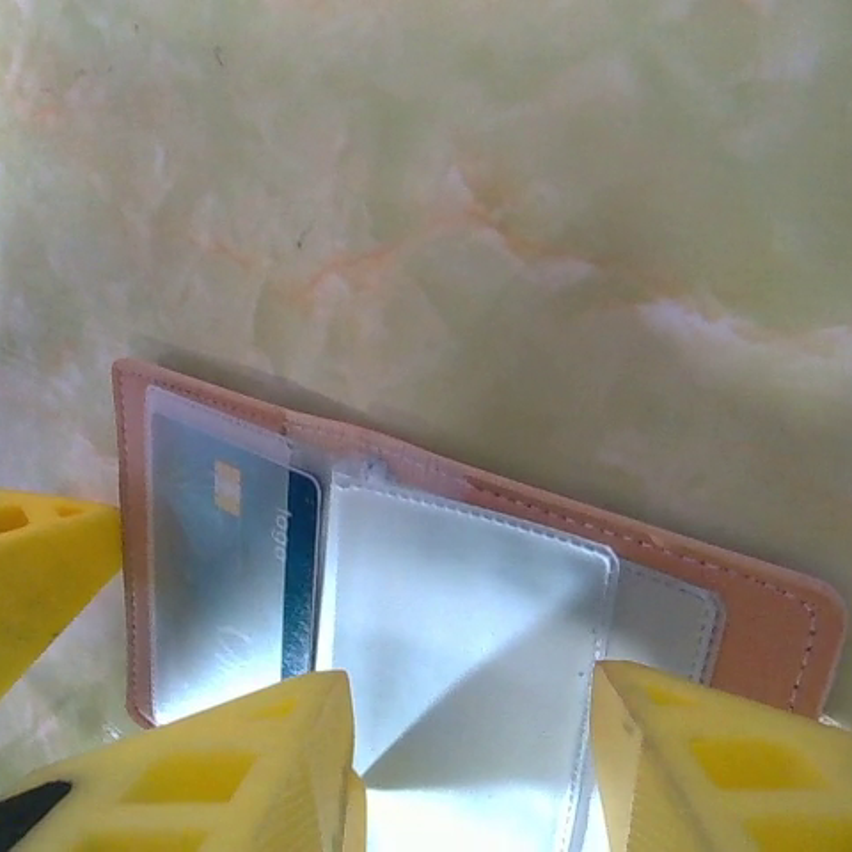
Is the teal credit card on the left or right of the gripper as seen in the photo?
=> Left.
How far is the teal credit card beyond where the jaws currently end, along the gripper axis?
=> 6 centimetres.
